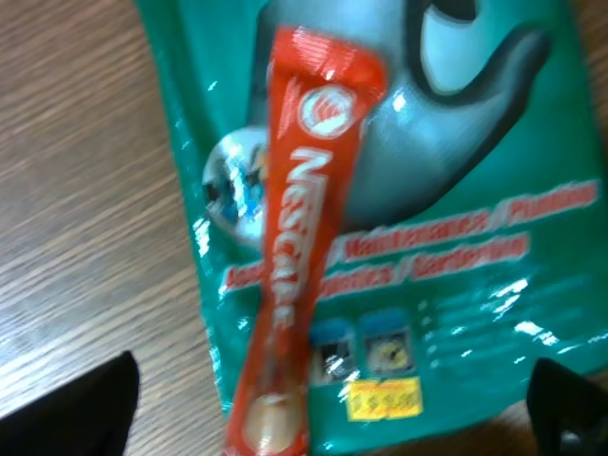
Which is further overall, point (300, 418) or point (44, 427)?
point (300, 418)

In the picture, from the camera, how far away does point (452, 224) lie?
0.415ft

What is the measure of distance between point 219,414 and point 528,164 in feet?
0.428

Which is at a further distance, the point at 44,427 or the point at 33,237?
the point at 33,237

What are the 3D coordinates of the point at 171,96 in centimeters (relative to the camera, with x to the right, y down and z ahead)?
(-3.9, -3.9, 12.4)

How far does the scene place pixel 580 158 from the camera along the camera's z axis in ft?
0.421

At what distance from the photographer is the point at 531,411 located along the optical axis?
0.090 m

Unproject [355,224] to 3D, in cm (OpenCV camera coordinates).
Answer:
(1.6, -0.1, 12.7)

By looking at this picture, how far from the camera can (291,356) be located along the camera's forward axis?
12.7 centimetres

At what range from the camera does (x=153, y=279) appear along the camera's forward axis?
0.139m

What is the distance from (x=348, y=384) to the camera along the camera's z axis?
0.422 ft

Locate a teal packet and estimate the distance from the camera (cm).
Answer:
[489,255], 12.7 cm

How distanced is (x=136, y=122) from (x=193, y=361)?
81 mm

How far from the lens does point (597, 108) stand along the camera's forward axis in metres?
0.138

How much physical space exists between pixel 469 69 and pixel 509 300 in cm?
7.5

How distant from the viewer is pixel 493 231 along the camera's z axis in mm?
127

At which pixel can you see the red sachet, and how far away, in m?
[300,228], 0.123 m

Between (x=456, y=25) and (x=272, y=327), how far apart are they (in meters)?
0.109

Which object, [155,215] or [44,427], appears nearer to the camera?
[44,427]
